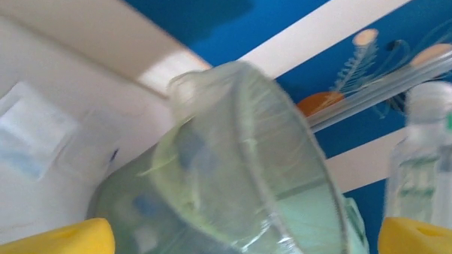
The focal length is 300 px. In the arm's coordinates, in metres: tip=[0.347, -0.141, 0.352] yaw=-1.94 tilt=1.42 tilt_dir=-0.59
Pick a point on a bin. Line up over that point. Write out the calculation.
Bin: pixel (240, 192)
Going straight down, the gripper lands: below the image
Offset right in the image ≈ 0.101 m
Offset up in the image ≈ 0.109 m
Image right, in the arm's axes = (cos(yaw), sin(yaw)) = (cos(-1.94), sin(-1.94)) = (-0.361, -0.933)
Image up, in the arm's axes = (-sin(yaw), cos(yaw)) = (0.933, -0.361)
Move = offset right × image right + offset up × image up = 0.101 × (-0.361, -0.933) + 0.109 × (0.933, -0.361) = (0.065, -0.134) m
New position = tip + move = (0.347, -0.141) + (0.065, -0.134) = (0.412, -0.275) m
Distance to move = √(0.065² + (-0.134)²) = 0.149 m
Lined up before moving (within 0.02 m)? 0.149 ≥ 0.02, so no
